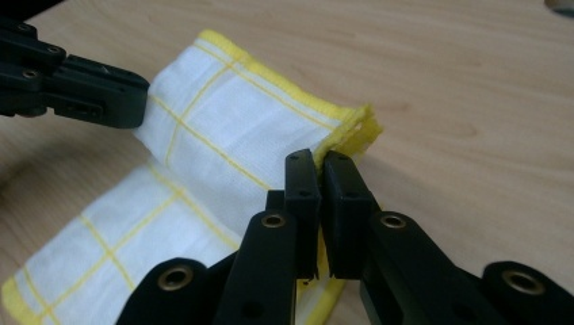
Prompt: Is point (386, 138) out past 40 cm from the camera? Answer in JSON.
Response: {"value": false}

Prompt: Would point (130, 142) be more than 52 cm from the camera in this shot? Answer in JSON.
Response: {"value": false}

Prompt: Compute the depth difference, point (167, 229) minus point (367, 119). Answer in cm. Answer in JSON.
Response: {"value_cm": 5.5}

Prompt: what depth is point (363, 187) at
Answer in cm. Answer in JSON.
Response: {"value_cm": 7.8}

